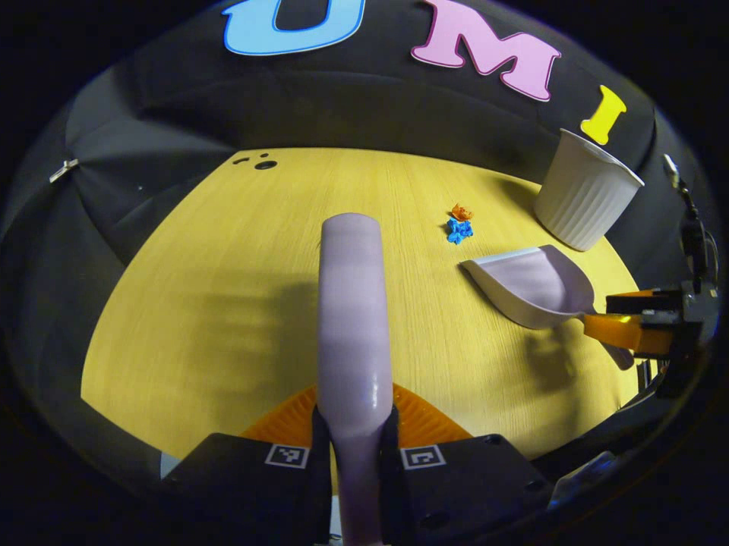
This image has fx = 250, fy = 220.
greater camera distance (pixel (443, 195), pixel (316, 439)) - pixel (443, 195)
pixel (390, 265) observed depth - 308 mm
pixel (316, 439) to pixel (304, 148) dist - 665 mm
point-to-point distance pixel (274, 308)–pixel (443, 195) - 385 mm
